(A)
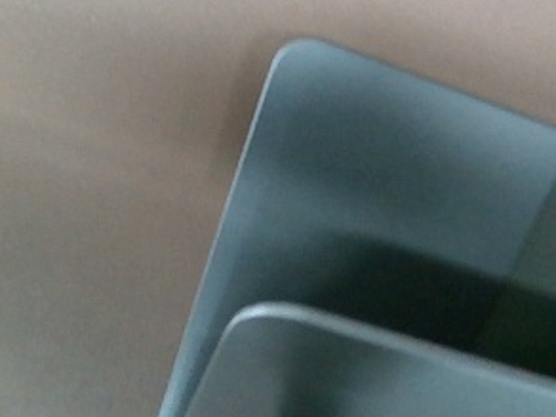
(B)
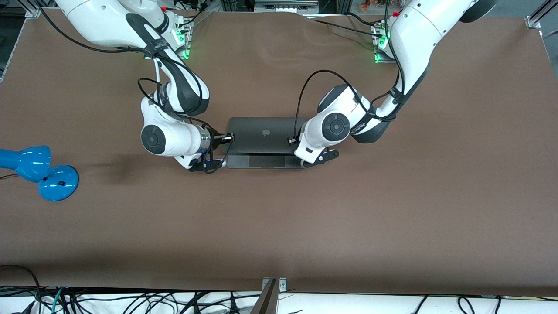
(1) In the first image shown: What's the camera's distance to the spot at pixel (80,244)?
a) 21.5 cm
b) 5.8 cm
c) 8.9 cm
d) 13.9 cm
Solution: a
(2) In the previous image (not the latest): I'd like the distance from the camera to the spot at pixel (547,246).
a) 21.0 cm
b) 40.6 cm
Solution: a
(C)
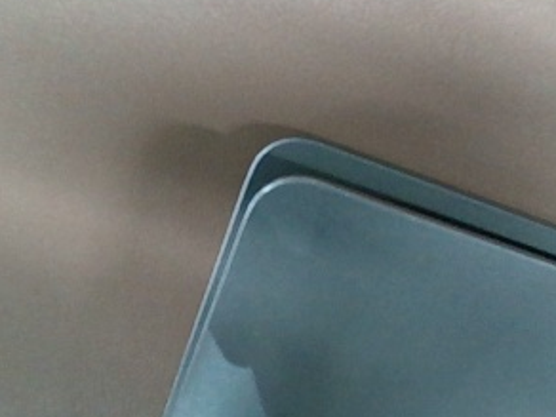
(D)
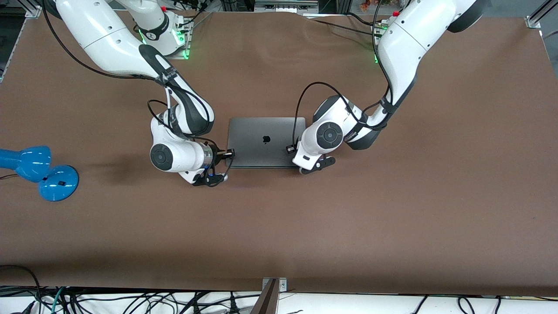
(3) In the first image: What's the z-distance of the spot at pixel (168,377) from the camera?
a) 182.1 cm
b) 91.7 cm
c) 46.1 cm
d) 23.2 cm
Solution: d
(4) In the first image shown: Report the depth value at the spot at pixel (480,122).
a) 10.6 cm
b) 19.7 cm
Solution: b
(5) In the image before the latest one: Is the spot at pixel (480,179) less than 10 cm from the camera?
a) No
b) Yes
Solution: a
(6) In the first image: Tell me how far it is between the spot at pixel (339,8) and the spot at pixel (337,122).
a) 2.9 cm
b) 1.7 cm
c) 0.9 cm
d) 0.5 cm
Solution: a
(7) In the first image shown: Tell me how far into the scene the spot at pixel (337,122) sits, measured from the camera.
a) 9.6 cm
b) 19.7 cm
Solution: b
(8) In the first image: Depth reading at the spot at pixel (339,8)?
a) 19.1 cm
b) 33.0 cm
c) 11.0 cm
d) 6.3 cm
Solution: a
